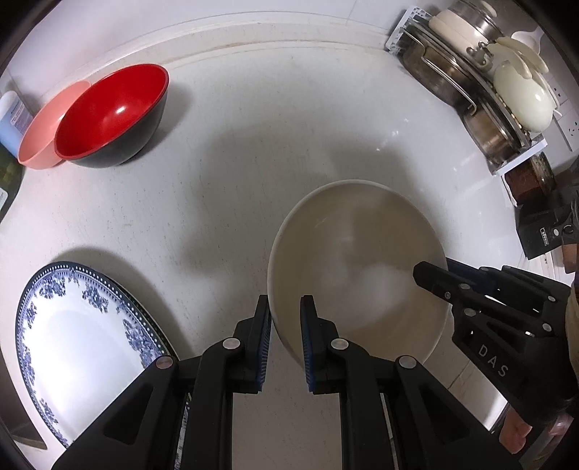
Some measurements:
<question>What depth does the camera see pixel (374,196) at, in mm? No need to be exact. Reply in plain English.</question>
<answer>It's roughly 137mm from the lens.</answer>
<question>Tell me the distance between the camera and pixel (188,345). In mm, please. No need to be exact. Reply in plain English.</question>
<answer>Somewhere near 141mm.</answer>
<question>Pixel (123,328) is how far from the camera, in mm? No need to be exact. Reply in plain English.</question>
<answer>Roughly 115mm from the viewpoint.</answer>
<question>Is it pixel (266,419) or pixel (283,107) that's closer to the camera? Reply in plain English.</question>
<answer>Closer: pixel (266,419)</answer>
<question>Tell me how far into the scene pixel (139,88) sits, measured from the camera. In mm, please. No need to be exact. Reply in plain English.</question>
<answer>Looks like 141mm.</answer>
